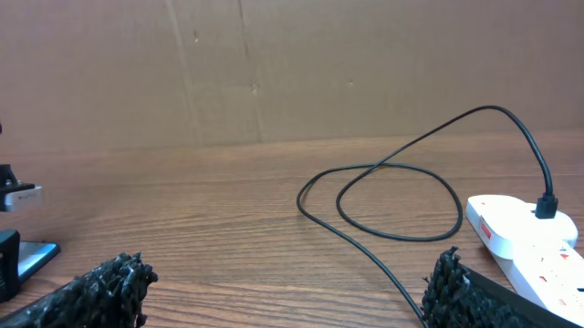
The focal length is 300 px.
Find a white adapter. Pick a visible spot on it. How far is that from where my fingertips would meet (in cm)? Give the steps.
Where the fingertips would meet: pixel (288, 271), depth: about 9.5 cm
White adapter: pixel (530, 242), depth: about 26.4 cm
Ahead = object depth - fingertip depth = 26.4 - 9.5 = 16.9 cm
Right of the fingertips: about 21.8 cm
Down from the fingertips: about 3.7 cm
Total distance = sqrt(ahead^2 + right^2 + down^2) = sqrt(16.9^2 + 21.8^2 + 3.7^2) = 27.8 cm
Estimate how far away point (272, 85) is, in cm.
59.2
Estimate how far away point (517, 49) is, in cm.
50.8
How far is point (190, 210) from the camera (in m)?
0.45
